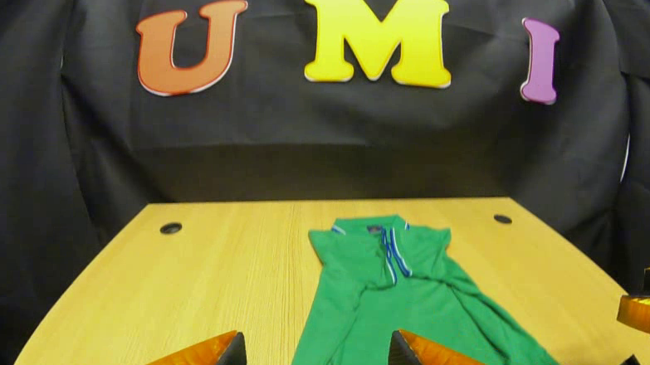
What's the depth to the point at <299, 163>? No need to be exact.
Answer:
Roughly 62 cm.
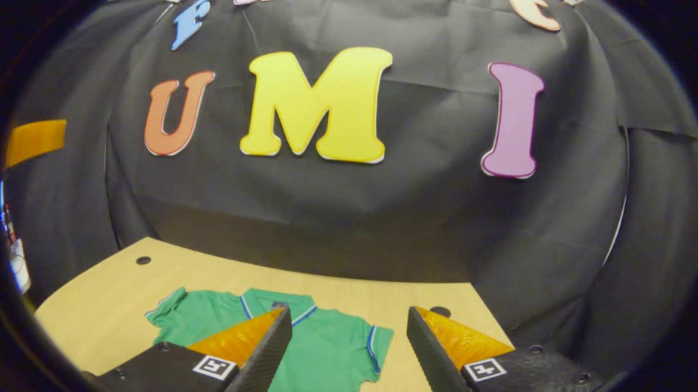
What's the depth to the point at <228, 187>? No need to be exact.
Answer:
Roughly 55 cm.
